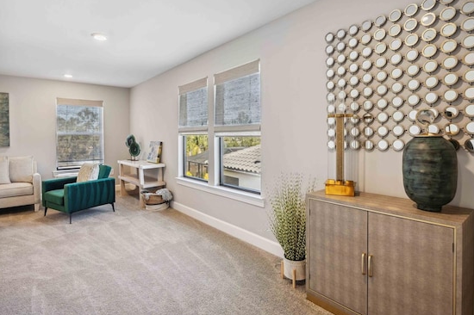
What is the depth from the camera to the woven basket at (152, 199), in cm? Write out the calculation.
Opposite edges: (143, 199), (163, 199)
Actual span parallel to the image plane ~ 32.3 cm
Span in the image = 163 - 143 = 20 px
Focal length ~ 280 px
Depth = focal length * actual span / span in the image = 280 * 32.3 / 20 = 452.2 cm
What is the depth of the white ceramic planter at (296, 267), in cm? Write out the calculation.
Opposite edges: (296, 260), (296, 281)
Actual span parallel to the image plane ~ 17.3 cm
Span in the image = 281 - 260 = 21 px
Depth = focal length * actual span / span in the image = 280 * 17.3 / 21 = 230.7 cm
